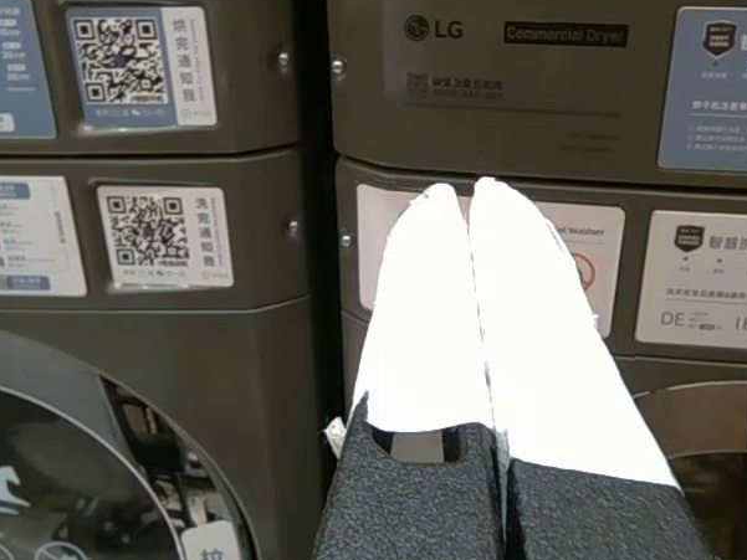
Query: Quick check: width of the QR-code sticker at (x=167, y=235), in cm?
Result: About 9.7 centimeters
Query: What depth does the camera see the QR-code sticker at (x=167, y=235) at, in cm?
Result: About 64.1 centimeters
